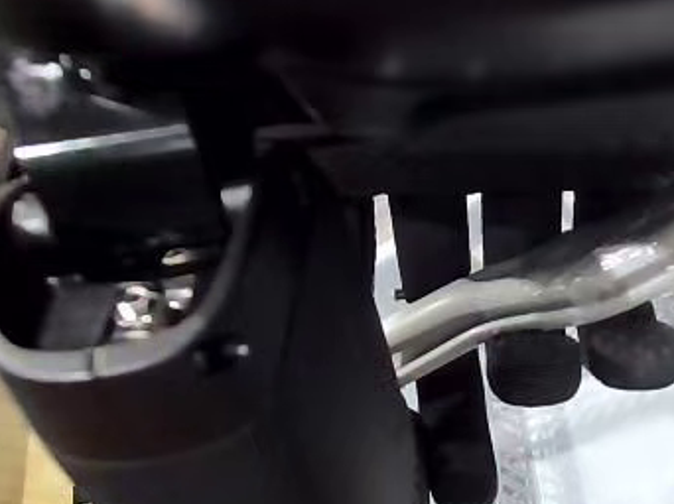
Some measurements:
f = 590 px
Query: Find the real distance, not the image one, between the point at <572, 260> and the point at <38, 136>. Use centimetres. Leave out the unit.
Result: 5.8
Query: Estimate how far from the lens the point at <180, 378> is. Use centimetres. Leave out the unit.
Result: 5.3
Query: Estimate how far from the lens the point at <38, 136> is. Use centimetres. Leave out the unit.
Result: 5.8
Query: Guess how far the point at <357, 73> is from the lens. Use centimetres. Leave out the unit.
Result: 5.2
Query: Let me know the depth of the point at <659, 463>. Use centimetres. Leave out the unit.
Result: 31.5
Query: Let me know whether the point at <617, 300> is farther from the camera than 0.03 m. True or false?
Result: True
